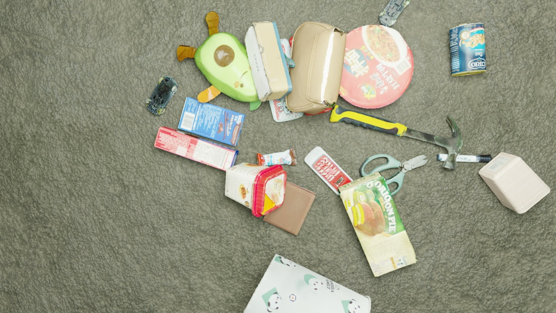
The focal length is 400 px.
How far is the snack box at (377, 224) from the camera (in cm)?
98.8
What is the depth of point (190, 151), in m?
0.992
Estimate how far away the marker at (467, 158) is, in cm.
98.6
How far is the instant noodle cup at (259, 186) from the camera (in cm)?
97.9
